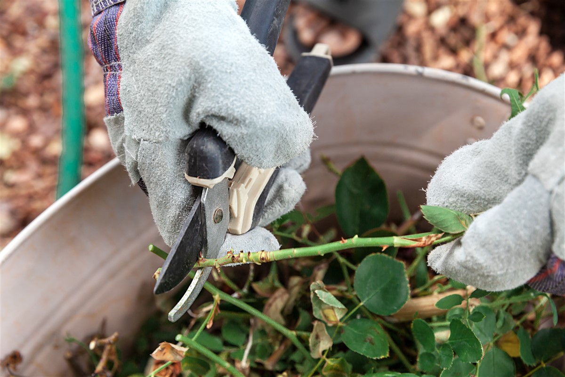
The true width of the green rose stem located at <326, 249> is 0.5 centimetres.
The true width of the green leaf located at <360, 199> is 4.0 centimetres.
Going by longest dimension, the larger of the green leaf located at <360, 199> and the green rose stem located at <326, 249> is the green rose stem.
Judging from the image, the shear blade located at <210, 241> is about 8.2 centimetres long.
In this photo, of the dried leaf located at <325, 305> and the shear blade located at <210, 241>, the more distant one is the dried leaf.
